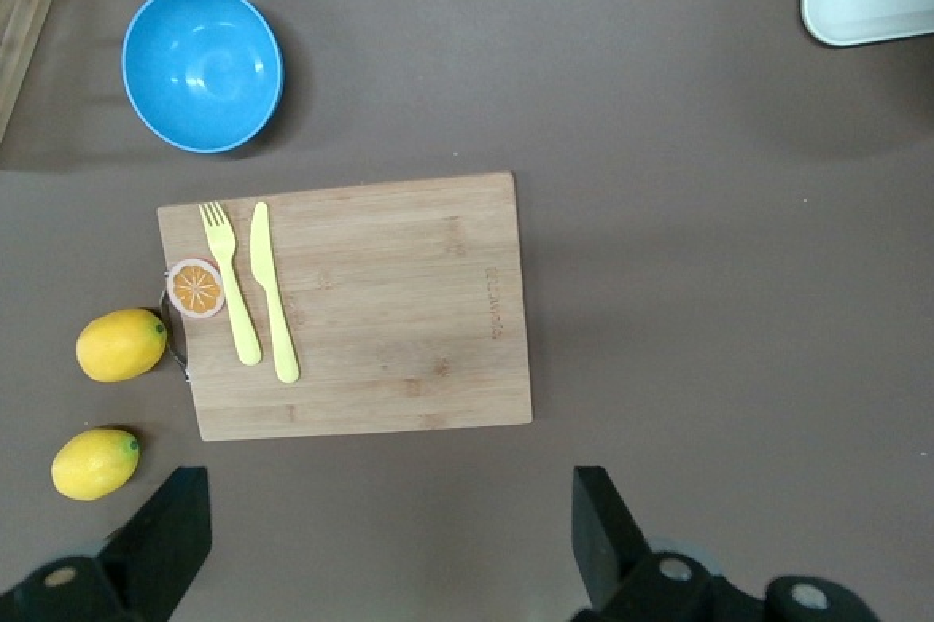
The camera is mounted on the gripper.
The distance separating the cutting board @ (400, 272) from the fingertips is 405 millimetres.
From the current fingertip position, the yellow knife is reached by moving 148 millimetres to the left, 19 millimetres up and 410 millimetres forward.
